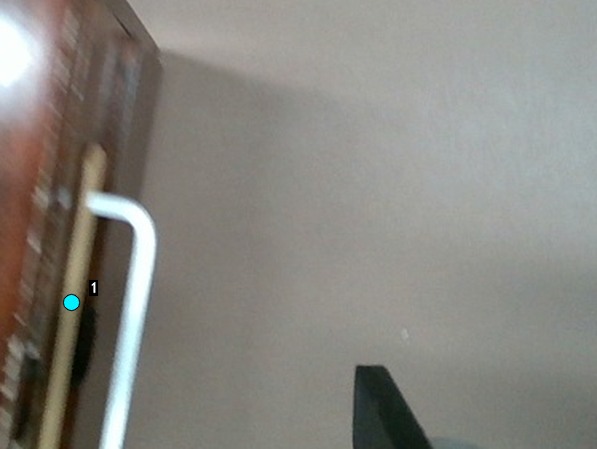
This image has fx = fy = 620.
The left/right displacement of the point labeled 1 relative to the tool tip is 0.050 m left.
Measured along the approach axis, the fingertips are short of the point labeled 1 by 0.101 m.
